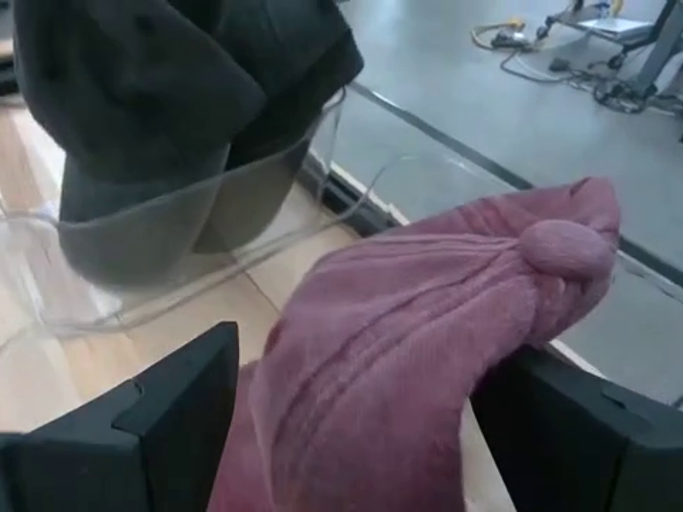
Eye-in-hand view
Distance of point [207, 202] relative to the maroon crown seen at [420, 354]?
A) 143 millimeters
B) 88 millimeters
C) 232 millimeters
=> C)
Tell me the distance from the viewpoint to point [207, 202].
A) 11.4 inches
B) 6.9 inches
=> A)
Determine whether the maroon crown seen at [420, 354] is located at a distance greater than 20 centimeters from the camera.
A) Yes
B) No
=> B)
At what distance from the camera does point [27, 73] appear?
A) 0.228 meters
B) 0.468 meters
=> A)
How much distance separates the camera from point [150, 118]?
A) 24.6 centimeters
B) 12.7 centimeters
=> A)
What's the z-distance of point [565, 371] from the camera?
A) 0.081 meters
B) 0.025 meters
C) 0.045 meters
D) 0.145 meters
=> A)
